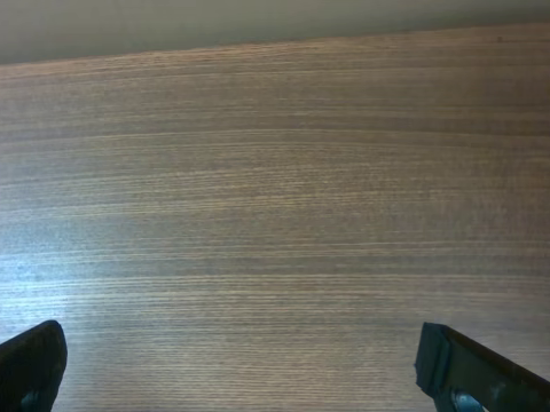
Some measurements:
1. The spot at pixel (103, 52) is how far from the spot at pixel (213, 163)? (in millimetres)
The distance is about 186 millimetres.
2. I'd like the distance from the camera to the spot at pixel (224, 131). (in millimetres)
Roughly 342 millimetres.
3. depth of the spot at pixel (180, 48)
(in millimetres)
The camera is 380 millimetres from the spot at pixel (180, 48).
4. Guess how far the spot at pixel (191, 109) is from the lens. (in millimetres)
The camera is 351 millimetres from the spot at pixel (191, 109).
